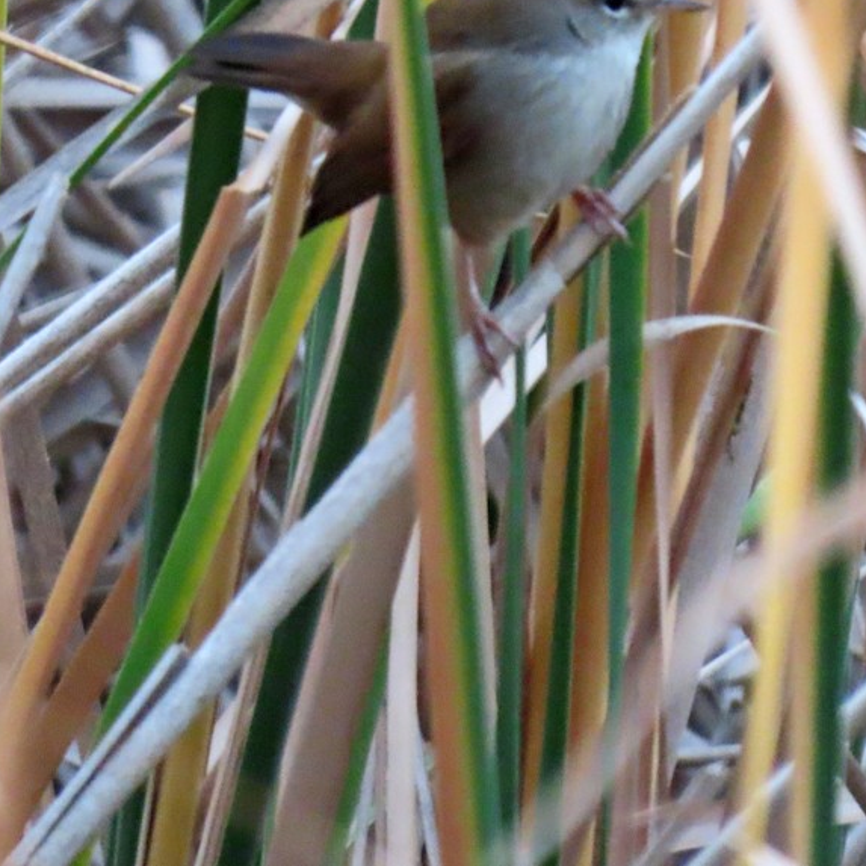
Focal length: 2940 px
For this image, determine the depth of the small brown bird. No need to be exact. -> about 0.77 meters
